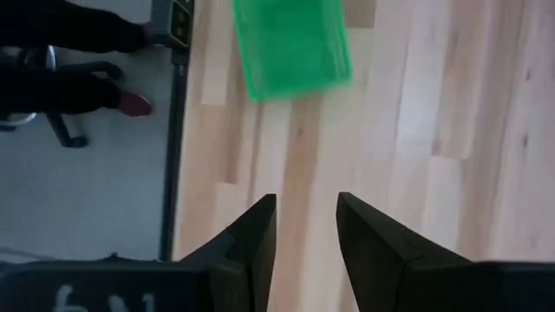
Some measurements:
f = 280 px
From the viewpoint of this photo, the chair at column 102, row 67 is 113.5cm away.
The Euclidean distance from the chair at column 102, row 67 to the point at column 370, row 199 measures 121.9cm.
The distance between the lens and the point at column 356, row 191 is 35.4cm.
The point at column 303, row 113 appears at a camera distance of 35.9cm.
